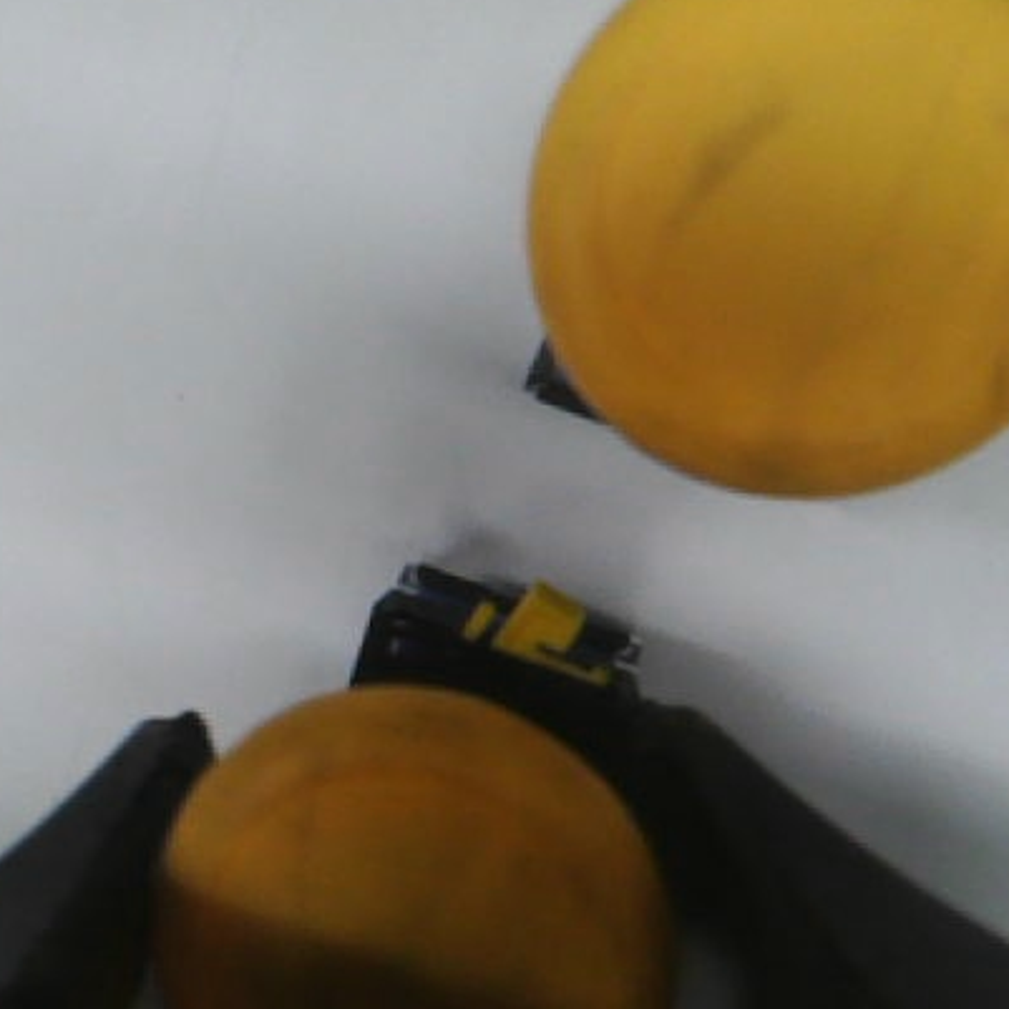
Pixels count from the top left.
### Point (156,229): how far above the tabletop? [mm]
It's 0 mm up.

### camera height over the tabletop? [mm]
The camera is at 159 mm.

